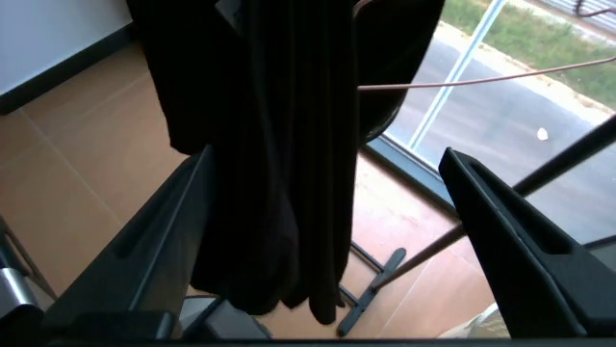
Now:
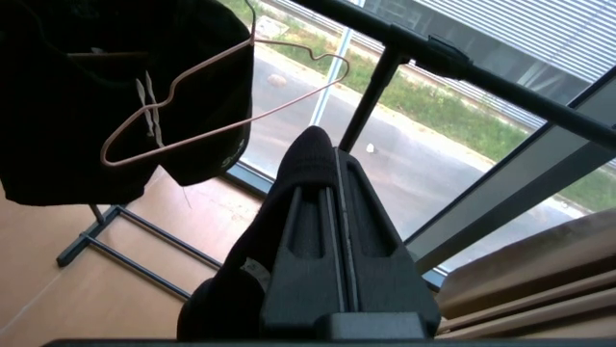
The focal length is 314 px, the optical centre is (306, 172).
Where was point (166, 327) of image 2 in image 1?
hidden
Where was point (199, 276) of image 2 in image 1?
hidden
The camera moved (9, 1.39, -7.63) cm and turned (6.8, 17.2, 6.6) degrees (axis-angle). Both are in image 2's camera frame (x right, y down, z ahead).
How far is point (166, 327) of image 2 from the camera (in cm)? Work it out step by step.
In image 1: hidden, so can't triangulate
Depth ≈ 108.0 cm
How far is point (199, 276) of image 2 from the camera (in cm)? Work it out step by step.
In image 1: hidden, so can't triangulate
Depth ≈ 120.8 cm
